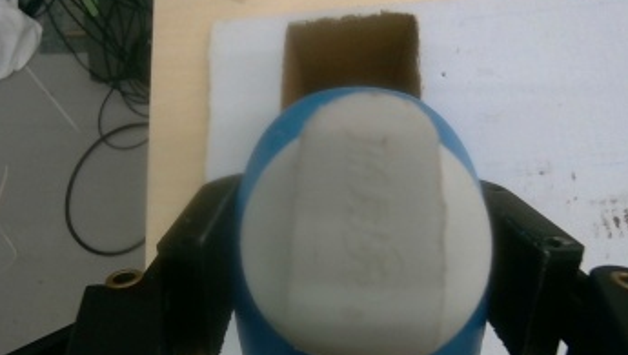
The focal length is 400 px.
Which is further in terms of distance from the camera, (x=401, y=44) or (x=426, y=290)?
(x=401, y=44)

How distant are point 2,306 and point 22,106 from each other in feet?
2.13

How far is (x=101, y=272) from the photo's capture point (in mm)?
1177

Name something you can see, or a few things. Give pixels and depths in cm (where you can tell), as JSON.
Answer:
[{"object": "box", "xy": [354, 55], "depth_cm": 34.2}, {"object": "blue bottle", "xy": [363, 246]}]

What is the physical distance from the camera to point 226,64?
1.612 feet

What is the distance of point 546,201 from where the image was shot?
0.41m

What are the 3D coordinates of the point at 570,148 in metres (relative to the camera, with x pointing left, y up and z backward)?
(-0.271, 0.031, -0.417)

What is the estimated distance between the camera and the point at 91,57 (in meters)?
1.25

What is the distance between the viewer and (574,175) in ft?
1.35

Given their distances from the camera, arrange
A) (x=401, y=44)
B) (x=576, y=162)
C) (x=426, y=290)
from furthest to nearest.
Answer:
1. (x=576, y=162)
2. (x=401, y=44)
3. (x=426, y=290)

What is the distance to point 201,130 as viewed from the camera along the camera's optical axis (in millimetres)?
489

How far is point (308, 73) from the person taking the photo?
36.8 cm

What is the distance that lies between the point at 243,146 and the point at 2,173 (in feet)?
4.05

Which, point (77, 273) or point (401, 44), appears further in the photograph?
point (77, 273)

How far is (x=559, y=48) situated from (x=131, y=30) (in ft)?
3.90

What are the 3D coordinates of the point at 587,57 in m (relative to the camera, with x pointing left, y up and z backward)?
(-0.296, 0.130, -0.432)

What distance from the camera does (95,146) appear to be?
1.25 m

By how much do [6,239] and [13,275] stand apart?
12.0cm
